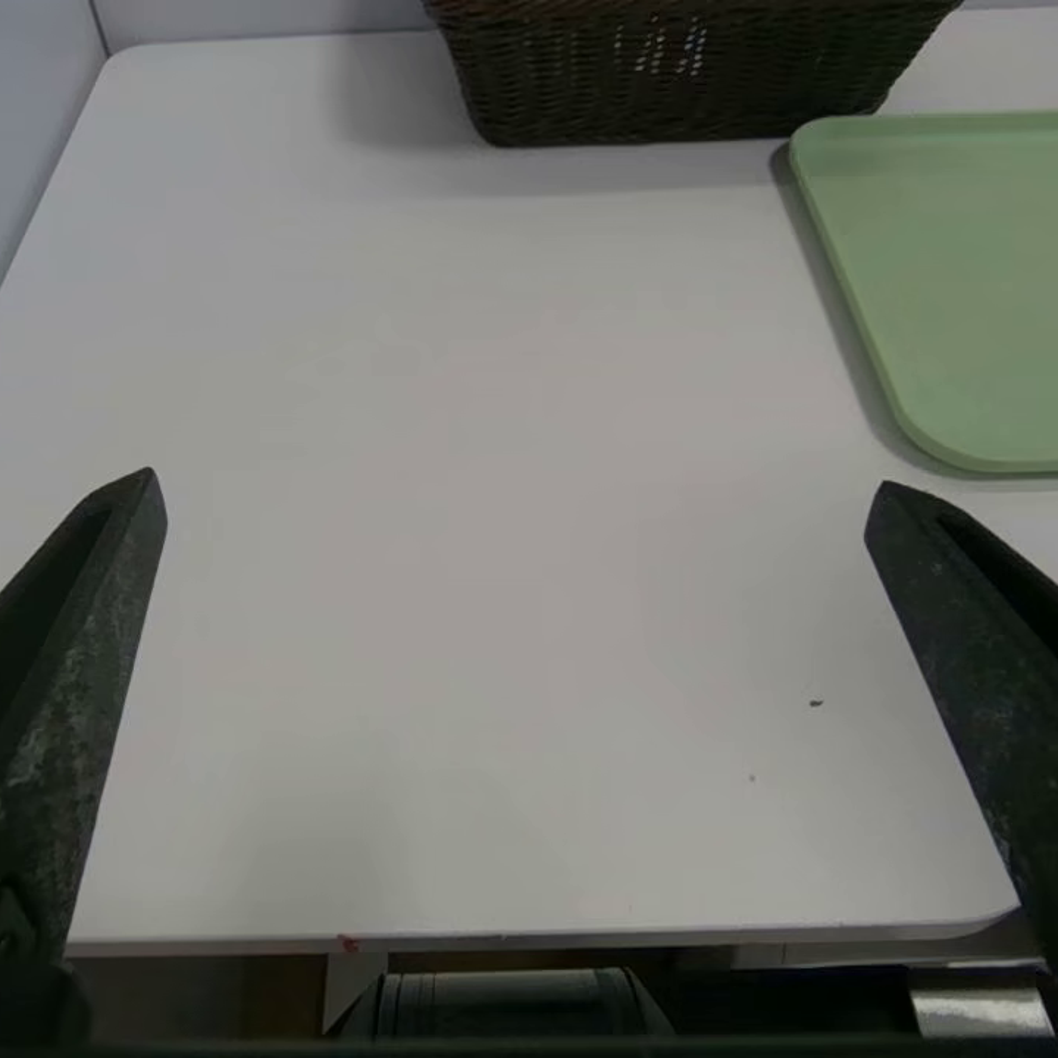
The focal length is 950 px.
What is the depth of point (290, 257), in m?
0.499
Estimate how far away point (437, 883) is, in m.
0.289
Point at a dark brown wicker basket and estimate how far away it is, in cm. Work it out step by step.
Pixel: (588, 71)
Opposite edges: (457, 72), (901, 72)
Size in the image = 901 - 457 = 444 px
Physical size ≈ 24.1 cm
Distance = focal length * physical size / size in the image = 950 * 24.1 / 444 = 51.6 cm
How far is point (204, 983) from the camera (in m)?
0.285
